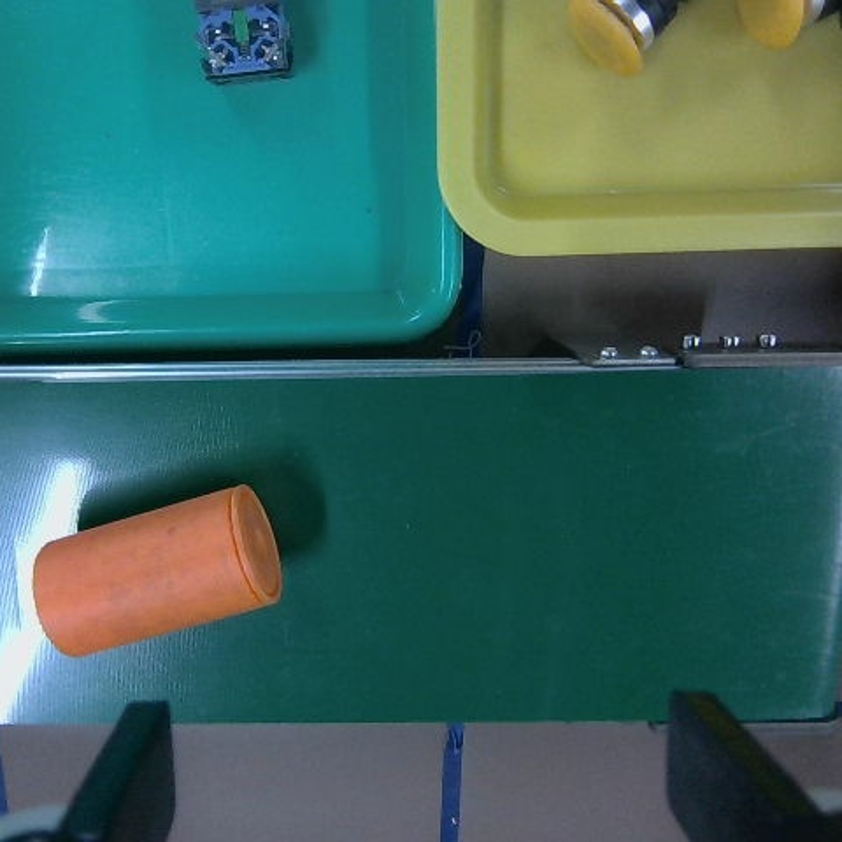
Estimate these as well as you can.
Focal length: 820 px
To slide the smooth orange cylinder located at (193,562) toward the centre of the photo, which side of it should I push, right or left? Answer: Left
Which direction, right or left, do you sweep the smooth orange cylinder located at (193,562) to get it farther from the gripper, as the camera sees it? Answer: Left
